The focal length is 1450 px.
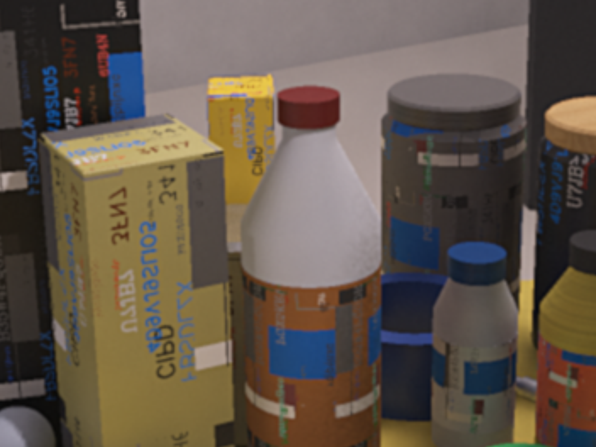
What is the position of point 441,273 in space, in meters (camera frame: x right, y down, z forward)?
(0.088, 0.031, 0.902)

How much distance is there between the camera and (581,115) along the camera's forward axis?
0.852 meters

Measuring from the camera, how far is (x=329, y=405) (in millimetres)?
711

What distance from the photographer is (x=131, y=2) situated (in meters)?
0.722

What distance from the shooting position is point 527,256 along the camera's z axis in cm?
277.8

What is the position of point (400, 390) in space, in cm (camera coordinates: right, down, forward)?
(5.7, 9.3, 82.0)

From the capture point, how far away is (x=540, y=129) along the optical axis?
2.945 m

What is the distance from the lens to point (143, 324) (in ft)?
2.267

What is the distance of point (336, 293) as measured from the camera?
0.691 metres

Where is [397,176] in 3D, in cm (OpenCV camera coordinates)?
(6.1, -2.9, 89.8)

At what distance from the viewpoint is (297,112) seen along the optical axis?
2.225 feet

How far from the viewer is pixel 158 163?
2.191ft
